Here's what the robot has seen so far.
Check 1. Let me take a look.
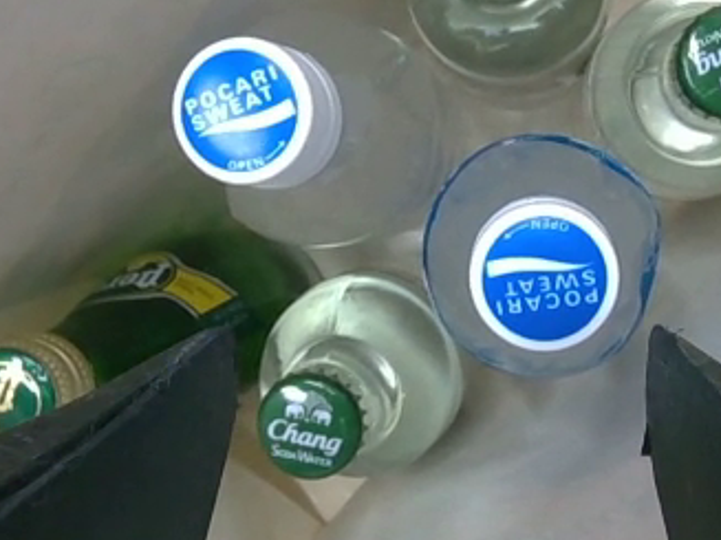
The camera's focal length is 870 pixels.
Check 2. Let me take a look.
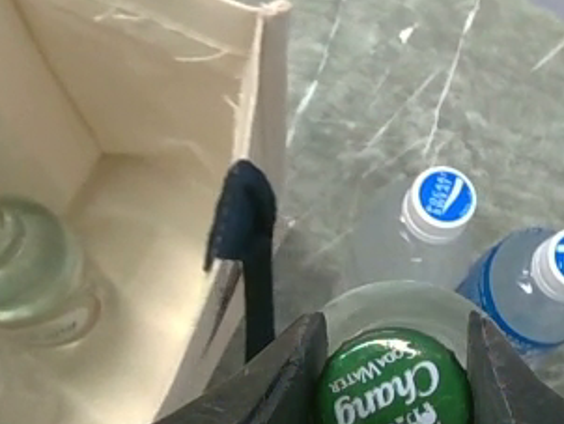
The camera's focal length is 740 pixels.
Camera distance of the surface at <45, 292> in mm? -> 403 mm.
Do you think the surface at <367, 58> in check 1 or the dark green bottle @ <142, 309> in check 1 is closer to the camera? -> The surface at <367, 58> in check 1.
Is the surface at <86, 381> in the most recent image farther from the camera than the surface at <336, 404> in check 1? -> Yes.
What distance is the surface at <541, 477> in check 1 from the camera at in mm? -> 234 mm.
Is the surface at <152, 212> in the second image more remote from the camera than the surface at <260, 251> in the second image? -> Yes.
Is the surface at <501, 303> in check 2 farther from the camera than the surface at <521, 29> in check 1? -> Yes.
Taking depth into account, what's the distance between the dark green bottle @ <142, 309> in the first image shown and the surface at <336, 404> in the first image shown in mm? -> 77 mm.
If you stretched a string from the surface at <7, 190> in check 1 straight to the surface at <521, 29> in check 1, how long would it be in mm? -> 140 mm.
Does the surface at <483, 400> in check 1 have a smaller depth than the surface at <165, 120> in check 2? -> Yes.
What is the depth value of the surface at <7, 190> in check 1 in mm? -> 214 mm.
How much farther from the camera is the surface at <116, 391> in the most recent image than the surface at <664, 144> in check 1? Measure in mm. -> 258 mm.
